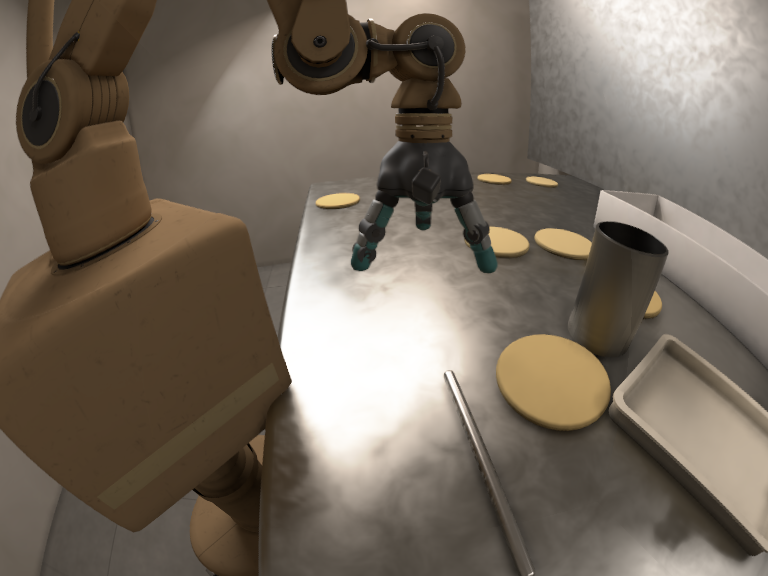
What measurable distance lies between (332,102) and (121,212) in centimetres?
198.0

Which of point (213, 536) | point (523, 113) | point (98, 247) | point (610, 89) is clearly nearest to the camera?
point (98, 247)

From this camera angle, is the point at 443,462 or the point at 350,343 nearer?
the point at 443,462

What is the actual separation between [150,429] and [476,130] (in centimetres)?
246.0

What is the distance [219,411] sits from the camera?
1.022 ft

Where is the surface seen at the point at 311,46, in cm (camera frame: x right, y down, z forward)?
(-5.8, -19.2, 19.5)

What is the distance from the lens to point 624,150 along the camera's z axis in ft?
3.70

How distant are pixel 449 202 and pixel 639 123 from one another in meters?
1.06

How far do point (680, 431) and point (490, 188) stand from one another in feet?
3.75

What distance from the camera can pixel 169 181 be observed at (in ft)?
6.22

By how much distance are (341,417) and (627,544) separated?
1.213ft

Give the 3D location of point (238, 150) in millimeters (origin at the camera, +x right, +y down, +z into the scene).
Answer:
(-1017, -961, 1905)

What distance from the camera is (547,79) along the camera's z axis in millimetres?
1528

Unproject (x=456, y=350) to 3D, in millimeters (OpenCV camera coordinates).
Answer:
(107, 93, 454)

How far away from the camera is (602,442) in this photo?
0.950 ft

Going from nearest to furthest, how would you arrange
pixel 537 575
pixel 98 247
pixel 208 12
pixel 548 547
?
1. pixel 537 575
2. pixel 548 547
3. pixel 98 247
4. pixel 208 12

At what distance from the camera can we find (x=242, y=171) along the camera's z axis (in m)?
1.99

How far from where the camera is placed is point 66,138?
0.17 m

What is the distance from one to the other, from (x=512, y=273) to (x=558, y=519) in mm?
498

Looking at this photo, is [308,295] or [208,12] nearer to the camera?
[308,295]

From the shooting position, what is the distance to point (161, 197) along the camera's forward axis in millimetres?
1941

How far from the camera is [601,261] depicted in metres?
0.37

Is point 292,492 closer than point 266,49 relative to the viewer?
Yes
